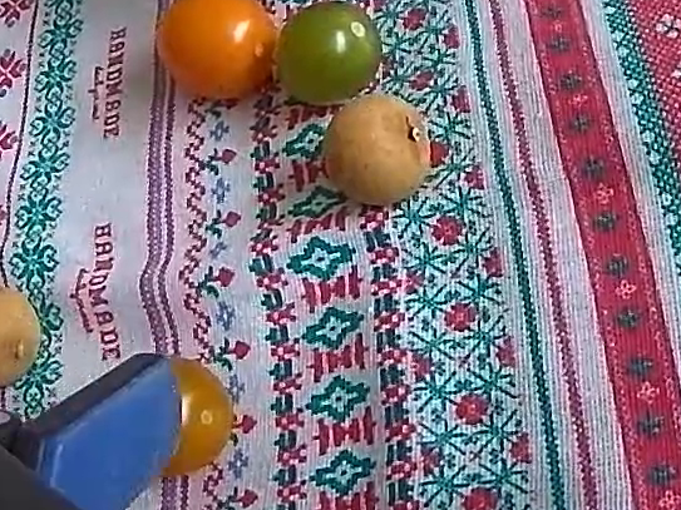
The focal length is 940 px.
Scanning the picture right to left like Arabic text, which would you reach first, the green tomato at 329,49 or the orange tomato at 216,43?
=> the green tomato
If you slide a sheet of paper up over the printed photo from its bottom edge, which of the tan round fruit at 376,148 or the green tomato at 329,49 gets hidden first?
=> the tan round fruit
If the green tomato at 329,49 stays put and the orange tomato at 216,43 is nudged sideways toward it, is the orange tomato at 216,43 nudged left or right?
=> right
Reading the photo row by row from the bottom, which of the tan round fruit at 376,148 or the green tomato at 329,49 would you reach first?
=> the tan round fruit
